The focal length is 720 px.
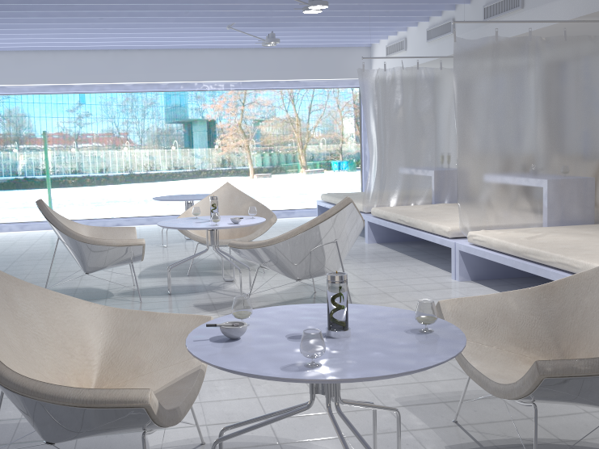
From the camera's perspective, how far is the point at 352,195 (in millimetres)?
9343

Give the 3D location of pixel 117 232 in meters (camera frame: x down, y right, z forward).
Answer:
(0.06, -1.46, 5.69)

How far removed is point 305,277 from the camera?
4.70m

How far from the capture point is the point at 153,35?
344 inches

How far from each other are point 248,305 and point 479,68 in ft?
12.7

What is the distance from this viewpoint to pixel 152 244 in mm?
8121

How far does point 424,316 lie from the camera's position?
2138 millimetres

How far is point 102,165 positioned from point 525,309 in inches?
380

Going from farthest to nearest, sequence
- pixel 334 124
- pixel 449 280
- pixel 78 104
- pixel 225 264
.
1. pixel 334 124
2. pixel 78 104
3. pixel 225 264
4. pixel 449 280

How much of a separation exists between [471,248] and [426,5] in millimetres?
3378

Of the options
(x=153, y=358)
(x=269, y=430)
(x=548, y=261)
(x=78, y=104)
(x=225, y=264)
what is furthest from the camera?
(x=78, y=104)

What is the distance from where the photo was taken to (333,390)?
2141 millimetres

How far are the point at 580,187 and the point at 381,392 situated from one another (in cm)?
337

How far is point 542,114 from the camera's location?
18.6 ft

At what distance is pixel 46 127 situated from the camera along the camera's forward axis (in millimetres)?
11249

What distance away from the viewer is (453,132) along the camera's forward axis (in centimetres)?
792

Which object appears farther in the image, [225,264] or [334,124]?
[334,124]

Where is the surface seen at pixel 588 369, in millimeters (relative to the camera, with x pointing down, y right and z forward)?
(406, 808, 2060)

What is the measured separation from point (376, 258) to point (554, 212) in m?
1.68

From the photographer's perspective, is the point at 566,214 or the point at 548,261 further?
the point at 566,214

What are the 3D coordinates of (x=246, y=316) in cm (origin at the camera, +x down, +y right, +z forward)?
(29, -17, 225)

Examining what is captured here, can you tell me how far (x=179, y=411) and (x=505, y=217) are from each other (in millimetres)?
4106
